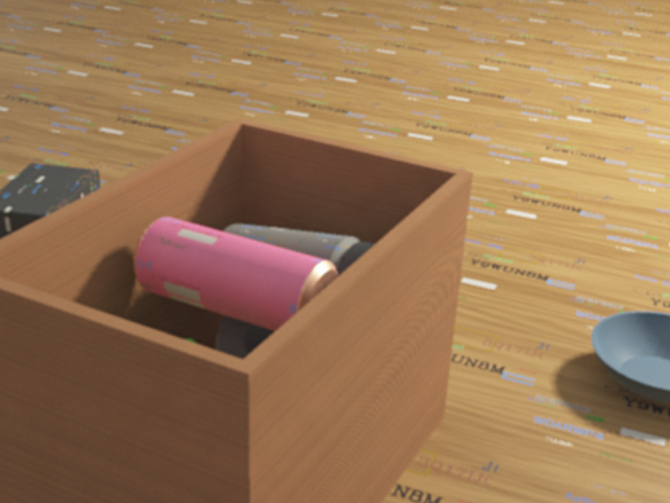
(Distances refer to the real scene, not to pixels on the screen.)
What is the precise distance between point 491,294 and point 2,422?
0.551 meters

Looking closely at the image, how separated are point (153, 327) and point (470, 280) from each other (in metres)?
0.403

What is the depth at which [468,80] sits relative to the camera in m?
1.642

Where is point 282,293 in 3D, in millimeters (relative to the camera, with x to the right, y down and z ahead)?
(-33, 26, 605)

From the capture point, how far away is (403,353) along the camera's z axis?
66.2 cm

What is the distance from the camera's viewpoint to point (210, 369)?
473 mm

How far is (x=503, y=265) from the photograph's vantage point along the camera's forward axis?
1049mm

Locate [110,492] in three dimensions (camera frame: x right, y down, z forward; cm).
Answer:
(-12.9, 13.9, 55.2)

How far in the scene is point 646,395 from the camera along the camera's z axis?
810 millimetres

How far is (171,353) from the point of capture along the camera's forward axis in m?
0.481

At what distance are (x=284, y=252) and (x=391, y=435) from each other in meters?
0.160

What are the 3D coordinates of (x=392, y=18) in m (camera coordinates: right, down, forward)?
(0.118, -0.475, 2.002)

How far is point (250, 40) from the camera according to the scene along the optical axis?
5.915 feet

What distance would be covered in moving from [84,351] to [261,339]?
26.3 cm

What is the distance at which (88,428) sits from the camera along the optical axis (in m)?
0.538

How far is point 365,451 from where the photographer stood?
0.643 meters
